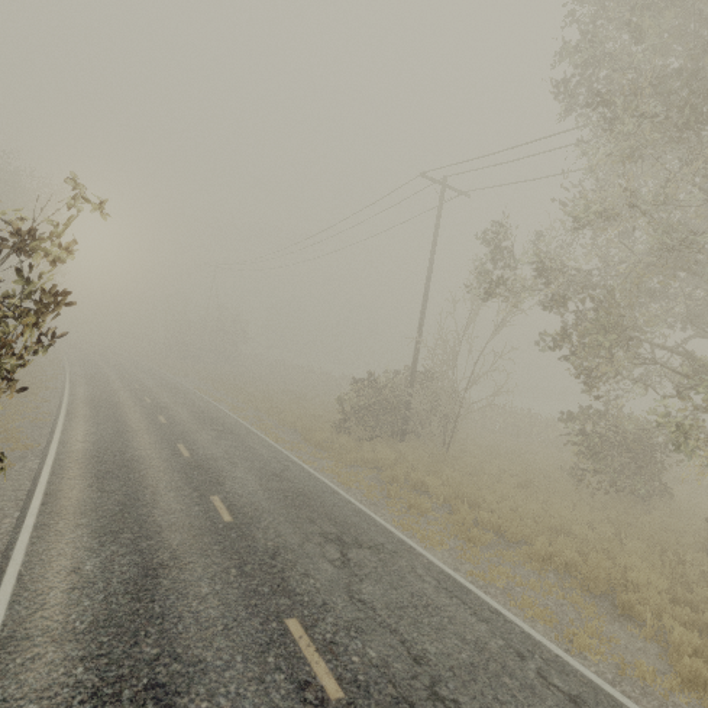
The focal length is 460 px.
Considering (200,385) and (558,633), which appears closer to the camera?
(558,633)

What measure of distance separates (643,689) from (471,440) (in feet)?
56.6

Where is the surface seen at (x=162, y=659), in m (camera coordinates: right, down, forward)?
(-2.29, 3.62, 5.48)

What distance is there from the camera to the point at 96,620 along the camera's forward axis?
237 inches

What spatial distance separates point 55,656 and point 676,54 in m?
16.4

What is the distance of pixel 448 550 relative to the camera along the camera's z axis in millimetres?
10425

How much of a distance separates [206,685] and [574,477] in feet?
48.6

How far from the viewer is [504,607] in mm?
8290

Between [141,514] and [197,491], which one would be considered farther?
[197,491]

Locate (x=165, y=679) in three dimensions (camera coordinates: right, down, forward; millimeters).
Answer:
(-2127, 3649, 5188)

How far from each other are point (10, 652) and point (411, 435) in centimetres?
1797

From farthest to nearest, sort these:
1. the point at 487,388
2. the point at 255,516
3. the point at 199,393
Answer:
the point at 487,388, the point at 199,393, the point at 255,516

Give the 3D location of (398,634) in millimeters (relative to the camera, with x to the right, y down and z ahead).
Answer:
(601, 3931, 6659)

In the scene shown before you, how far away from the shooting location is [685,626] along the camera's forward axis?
8514 millimetres

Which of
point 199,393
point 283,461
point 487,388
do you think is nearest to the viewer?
point 283,461

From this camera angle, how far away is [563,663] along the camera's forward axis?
6761 mm

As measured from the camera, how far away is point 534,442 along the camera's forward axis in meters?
25.8

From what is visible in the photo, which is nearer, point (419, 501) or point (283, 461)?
point (419, 501)

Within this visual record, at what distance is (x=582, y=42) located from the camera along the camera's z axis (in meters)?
10.2

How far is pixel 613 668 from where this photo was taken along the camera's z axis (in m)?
7.13

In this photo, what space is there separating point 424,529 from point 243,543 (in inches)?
185

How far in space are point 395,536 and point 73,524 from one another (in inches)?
258

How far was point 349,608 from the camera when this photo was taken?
711cm
